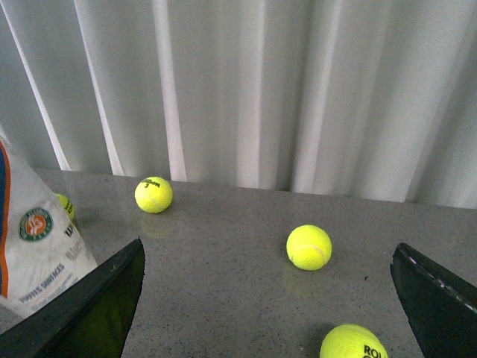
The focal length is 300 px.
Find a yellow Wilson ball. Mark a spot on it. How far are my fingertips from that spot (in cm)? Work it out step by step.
Where the fingertips would meet: at (262, 249), depth ≈ 10.0 cm
Yellow Wilson ball: at (348, 341), depth ≈ 29.7 cm
Ahead = object depth − fingertip depth = 29.7 − 10.0 = 19.7 cm
Right of the fingertips ≈ 10.3 cm
Down from the fingertips ≈ 13.8 cm
Total distance = √(ahead² + right² + down²) = √(19.7² + 10.3² + 13.8²) = 26.2 cm
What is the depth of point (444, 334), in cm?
7.7
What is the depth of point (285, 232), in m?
0.541
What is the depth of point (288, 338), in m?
0.364
